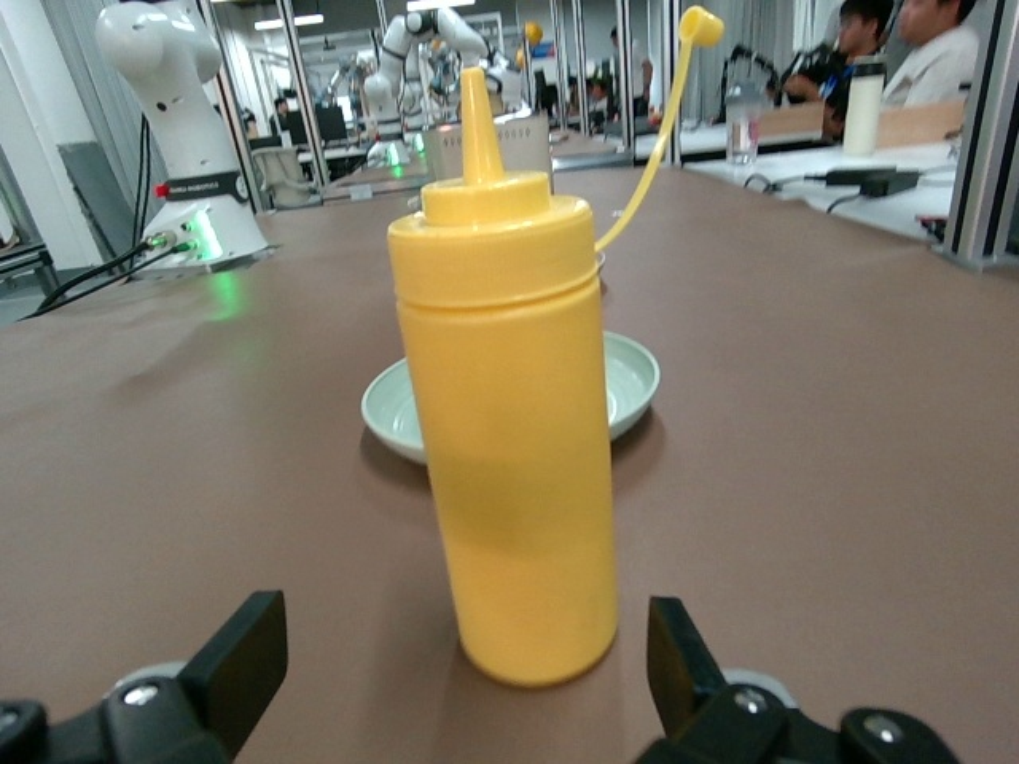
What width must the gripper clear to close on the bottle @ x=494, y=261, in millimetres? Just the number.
58
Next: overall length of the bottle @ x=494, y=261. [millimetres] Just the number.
200
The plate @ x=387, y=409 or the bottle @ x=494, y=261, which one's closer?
bottle
